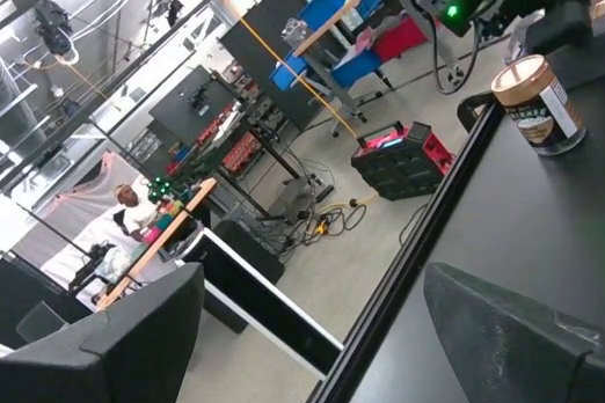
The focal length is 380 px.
Looking across the image horizontally, which side of the gripper fingers is the tan-topped jar on? Right.
From the camera's view, does the gripper sit left or right of the lid? Left.
